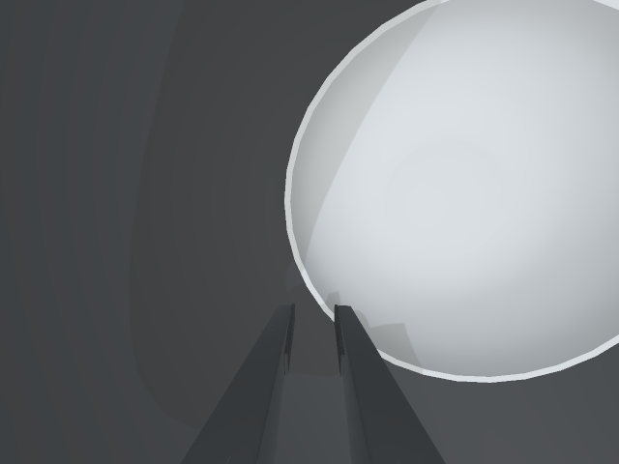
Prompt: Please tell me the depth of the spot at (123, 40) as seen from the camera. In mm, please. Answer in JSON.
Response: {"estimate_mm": 179}

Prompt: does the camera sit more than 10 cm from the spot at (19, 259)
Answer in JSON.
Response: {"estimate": true}

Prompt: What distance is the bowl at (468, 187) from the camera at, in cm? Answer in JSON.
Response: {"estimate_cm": 15.3}

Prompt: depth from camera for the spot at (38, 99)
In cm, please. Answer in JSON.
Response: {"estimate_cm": 19.7}

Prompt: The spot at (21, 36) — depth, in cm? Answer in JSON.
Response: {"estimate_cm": 19.2}

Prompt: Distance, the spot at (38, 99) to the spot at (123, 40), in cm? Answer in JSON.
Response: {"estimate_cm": 8.4}

